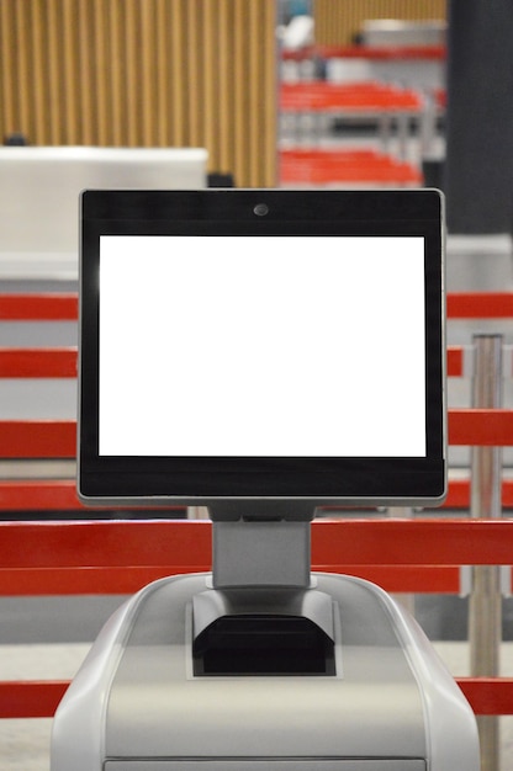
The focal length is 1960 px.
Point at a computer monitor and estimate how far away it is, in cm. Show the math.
Position in the image: (262, 347)
Endpoints: (82, 347), (444, 350)
Apparent span = sqrt((444 - 82)^2 + (350 - 347)^2) = 362 px
Real span ≈ 37.0 cm
Distance = focal length * real span / apparent span = 1960 * 37.0 / 362 = 200.3 cm
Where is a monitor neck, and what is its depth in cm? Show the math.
Position in the image: (260, 553)
Endpoints: (212, 554), (310, 552)
Apparent span = sqrt((310 - 212)^2 + (554 - 552)^2) = 98 px
Real span ≈ 10.1 cm
Distance = focal length * real span / apparent span = 1960 * 10.1 / 98 = 202.0 cm
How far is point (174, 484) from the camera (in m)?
1.995
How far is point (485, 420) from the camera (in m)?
2.825
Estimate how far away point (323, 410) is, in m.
1.999
